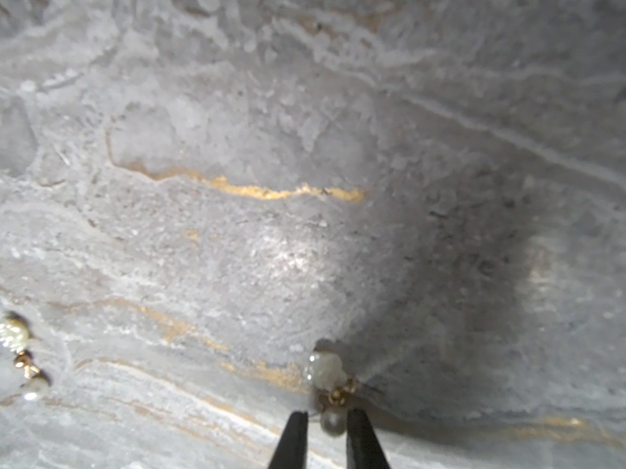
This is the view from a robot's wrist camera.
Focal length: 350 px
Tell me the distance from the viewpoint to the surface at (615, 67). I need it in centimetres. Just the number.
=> 5.9
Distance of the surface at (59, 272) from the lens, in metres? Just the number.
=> 0.118
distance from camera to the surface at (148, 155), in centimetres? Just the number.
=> 9.3
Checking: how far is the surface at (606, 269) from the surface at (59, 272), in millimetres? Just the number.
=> 153
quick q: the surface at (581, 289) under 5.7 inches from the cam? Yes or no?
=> yes
